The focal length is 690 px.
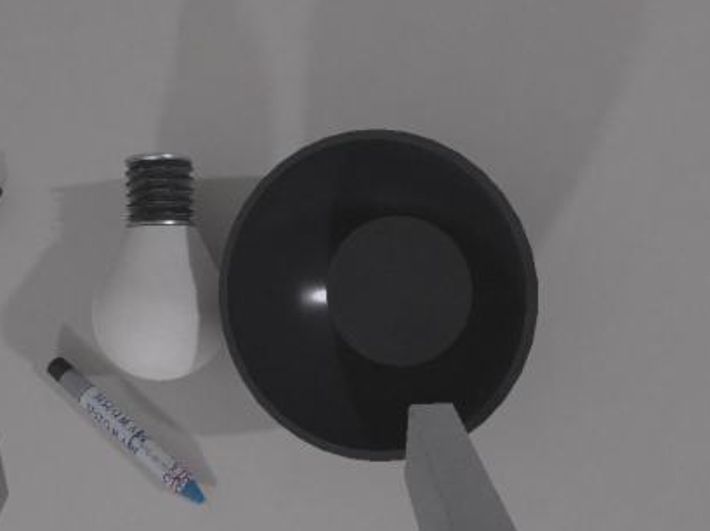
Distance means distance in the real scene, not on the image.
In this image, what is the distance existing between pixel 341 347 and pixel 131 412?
3.90 inches

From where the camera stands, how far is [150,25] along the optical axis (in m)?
0.281

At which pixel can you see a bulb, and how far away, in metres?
[158,278], 0.226 metres

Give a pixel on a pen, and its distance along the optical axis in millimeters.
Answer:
(125, 431), 271 millimeters

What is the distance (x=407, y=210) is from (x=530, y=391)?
7.2 cm

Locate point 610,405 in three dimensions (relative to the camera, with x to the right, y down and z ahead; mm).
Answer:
(80, 44, 225)

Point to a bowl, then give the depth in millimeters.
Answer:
(377,290), 245 millimeters

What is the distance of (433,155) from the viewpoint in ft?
0.676

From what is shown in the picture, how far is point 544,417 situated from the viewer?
231 mm

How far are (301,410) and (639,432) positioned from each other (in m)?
0.105

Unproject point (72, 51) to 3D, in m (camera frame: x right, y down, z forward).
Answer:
(-0.126, -0.095, 0.293)

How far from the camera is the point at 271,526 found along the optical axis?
10.24 inches

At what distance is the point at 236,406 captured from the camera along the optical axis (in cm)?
26.5

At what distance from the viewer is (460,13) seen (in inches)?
9.48

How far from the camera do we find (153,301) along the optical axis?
0.224 metres

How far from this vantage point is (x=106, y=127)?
287mm
